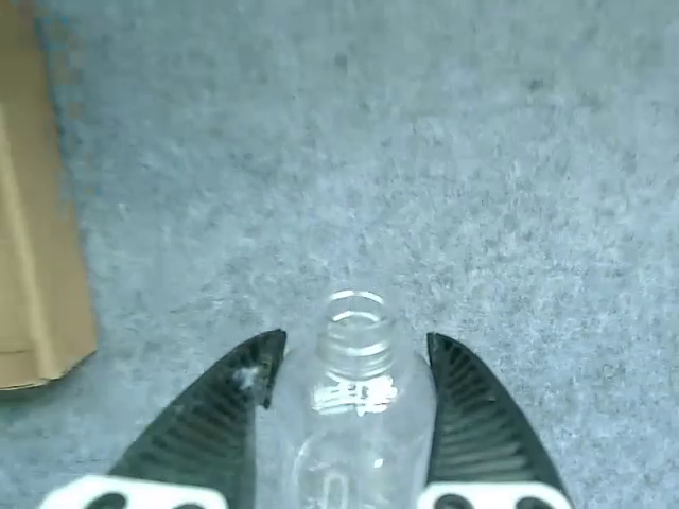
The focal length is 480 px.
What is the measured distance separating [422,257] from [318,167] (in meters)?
0.064

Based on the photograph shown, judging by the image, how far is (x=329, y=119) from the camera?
0.700ft

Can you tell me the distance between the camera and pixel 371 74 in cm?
21.1

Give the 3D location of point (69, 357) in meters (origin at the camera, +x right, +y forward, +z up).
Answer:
(-0.118, 0.201, -0.043)

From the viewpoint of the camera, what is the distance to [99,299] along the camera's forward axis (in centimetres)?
22.3

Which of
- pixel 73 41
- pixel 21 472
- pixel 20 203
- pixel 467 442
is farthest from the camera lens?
pixel 21 472

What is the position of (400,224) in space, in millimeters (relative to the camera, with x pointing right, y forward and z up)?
(23, 223, 14)

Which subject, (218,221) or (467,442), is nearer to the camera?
(467,442)

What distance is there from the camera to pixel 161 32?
205mm

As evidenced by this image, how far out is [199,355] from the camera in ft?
0.752

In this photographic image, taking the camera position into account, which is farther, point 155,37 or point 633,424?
point 633,424

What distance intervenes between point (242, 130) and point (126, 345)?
0.376 ft

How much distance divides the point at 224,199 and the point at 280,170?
29 millimetres

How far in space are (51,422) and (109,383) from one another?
0.116 ft

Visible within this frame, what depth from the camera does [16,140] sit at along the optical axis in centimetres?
18.0

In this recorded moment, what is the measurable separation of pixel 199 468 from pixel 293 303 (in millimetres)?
146

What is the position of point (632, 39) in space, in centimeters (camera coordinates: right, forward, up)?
(12.5, 21.2, 9.6)

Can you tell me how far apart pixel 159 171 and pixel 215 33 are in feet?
0.211

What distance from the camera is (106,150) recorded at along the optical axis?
8.38 inches

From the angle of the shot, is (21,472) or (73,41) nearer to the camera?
(73,41)

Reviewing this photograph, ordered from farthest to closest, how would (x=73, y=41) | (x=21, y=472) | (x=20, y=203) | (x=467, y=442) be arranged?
(x=21, y=472)
(x=73, y=41)
(x=20, y=203)
(x=467, y=442)

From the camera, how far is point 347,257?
0.735 feet

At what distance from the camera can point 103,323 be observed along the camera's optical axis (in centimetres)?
22.5
